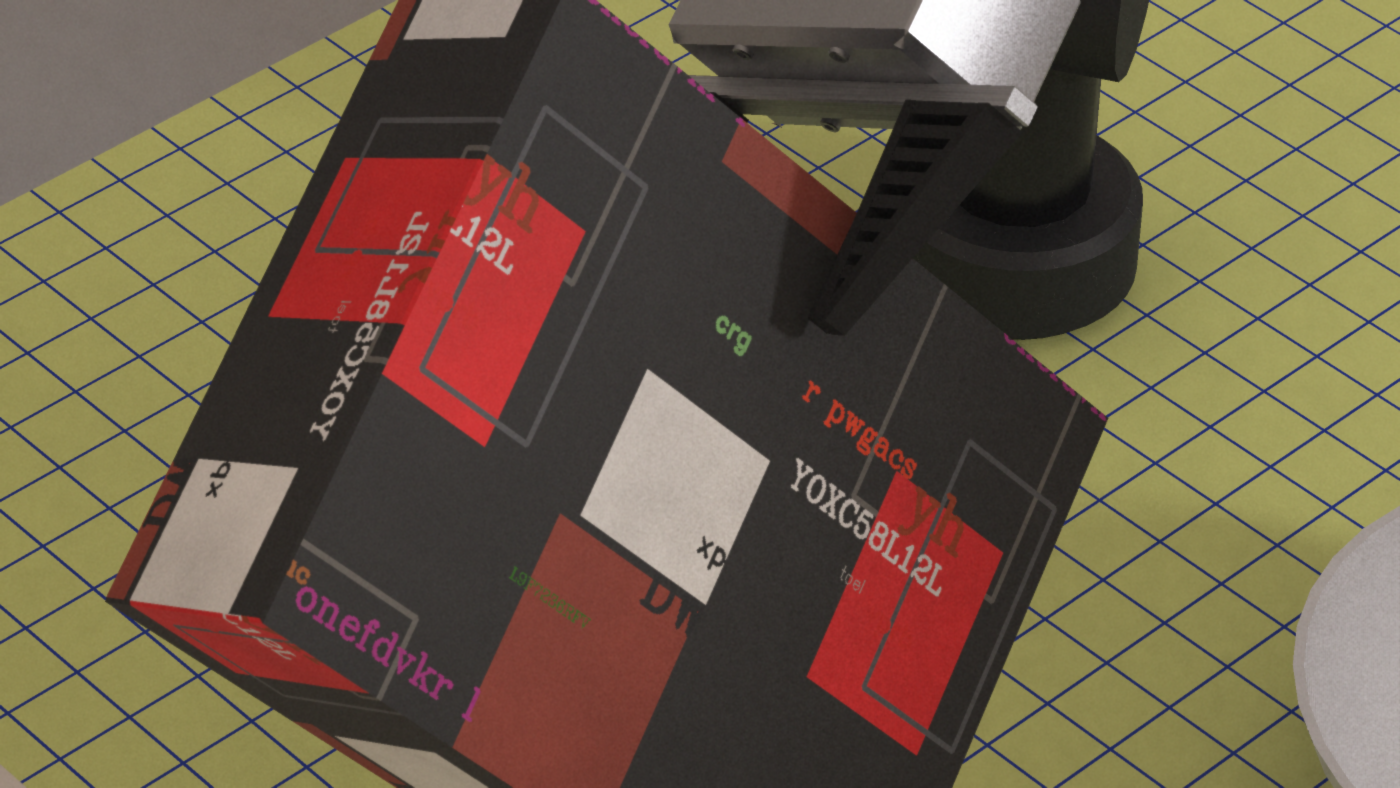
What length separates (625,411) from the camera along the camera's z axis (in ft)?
3.285

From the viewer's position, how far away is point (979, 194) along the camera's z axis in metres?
1.404

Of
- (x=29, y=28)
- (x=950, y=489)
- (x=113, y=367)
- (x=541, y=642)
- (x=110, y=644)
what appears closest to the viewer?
(x=541, y=642)

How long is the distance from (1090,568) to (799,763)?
1.047ft

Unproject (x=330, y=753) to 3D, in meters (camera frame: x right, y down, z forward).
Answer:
(-0.103, 0.101, 1.283)

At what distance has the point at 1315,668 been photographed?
124.6 centimetres

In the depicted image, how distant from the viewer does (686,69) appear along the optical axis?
1.523m

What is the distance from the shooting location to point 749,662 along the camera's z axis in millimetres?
1028

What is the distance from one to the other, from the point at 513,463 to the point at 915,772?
0.464 ft

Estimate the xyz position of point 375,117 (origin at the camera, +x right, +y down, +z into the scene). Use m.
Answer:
(-0.071, -0.061, 1.009)

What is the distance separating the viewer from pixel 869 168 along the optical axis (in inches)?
58.43

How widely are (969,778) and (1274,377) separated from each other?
0.199m

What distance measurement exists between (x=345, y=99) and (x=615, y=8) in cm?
10.2

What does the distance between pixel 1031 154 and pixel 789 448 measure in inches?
14.72

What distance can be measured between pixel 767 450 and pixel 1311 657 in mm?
269

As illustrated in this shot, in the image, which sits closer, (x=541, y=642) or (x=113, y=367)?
(x=541, y=642)

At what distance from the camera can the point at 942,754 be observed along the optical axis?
1.068m

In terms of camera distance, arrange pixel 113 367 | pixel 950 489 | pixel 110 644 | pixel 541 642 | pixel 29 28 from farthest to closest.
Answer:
pixel 29 28 → pixel 113 367 → pixel 110 644 → pixel 950 489 → pixel 541 642

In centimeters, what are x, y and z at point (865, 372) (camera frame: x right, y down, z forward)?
(3.8, -0.5, 104.7)

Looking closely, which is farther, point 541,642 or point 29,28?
point 29,28

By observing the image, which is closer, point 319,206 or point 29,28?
point 319,206

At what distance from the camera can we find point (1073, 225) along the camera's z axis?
55.41 inches

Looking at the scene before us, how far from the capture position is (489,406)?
3.204 ft
